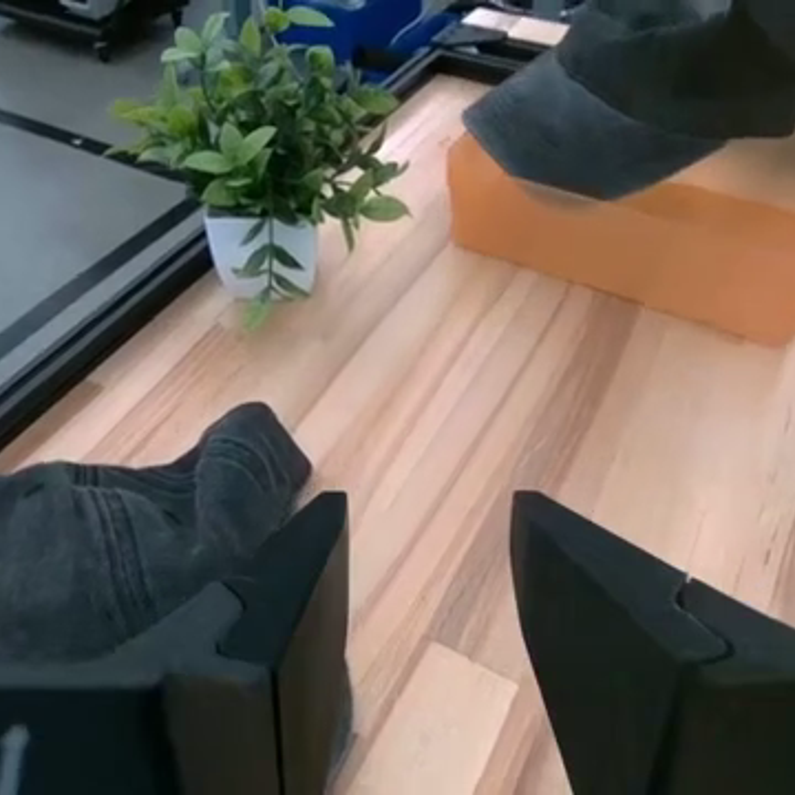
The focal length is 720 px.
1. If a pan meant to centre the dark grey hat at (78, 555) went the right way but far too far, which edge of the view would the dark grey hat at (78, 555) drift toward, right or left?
Right
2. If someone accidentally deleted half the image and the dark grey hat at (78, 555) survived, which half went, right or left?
Right
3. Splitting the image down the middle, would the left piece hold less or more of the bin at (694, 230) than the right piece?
Less
